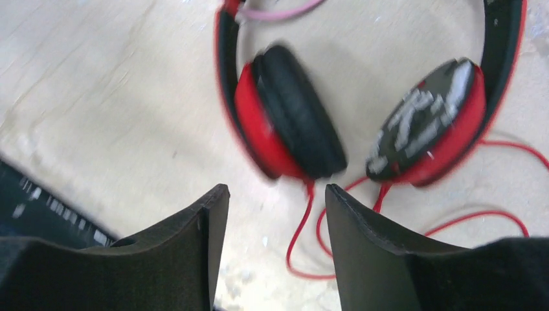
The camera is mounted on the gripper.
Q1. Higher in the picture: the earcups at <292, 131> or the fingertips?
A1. the earcups at <292, 131>

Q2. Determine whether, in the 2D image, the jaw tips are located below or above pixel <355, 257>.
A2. above

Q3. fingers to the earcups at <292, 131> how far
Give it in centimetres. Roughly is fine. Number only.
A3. 3

